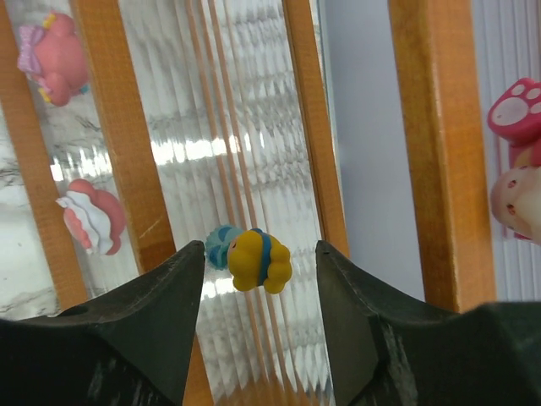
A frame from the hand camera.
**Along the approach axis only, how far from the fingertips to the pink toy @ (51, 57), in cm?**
13.0 centimeters

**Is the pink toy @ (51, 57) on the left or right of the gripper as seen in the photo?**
left

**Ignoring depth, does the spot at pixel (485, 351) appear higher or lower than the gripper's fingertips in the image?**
lower

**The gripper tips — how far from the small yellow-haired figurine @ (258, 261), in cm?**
0.9 centimeters

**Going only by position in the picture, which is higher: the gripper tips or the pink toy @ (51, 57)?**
the pink toy @ (51, 57)

